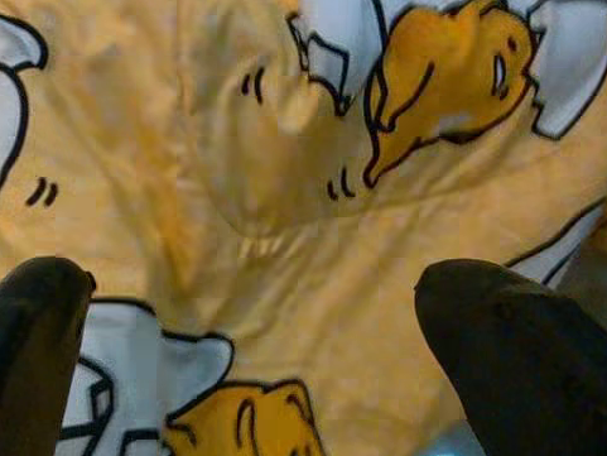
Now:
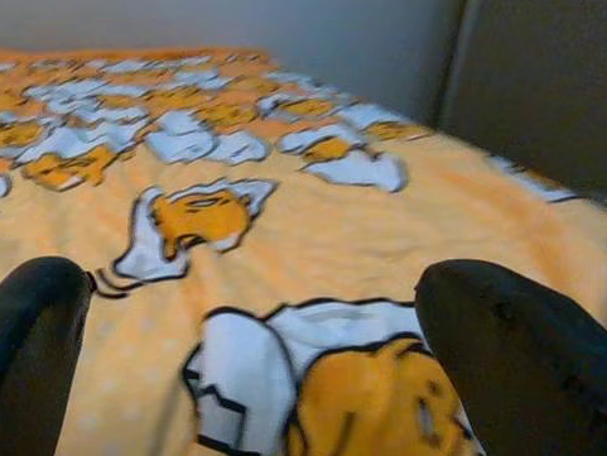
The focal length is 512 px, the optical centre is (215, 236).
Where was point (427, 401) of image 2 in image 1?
[503, 56]
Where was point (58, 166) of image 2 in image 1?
out of view
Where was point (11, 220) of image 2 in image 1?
out of view
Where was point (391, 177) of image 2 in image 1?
out of view
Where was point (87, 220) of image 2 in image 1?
out of view
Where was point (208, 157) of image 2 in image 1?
out of view
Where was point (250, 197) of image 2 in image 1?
out of view
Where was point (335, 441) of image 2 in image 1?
[414, 89]
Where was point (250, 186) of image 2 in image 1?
out of view
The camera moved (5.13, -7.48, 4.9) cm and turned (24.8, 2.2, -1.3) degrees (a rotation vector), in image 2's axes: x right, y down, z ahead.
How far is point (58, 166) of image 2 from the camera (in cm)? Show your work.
In image 1: out of view, so can't triangulate
Estimated depth ≈ 63.3 cm
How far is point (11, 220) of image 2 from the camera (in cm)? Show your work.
In image 1: out of view, so can't triangulate
Estimated depth ≈ 49.9 cm
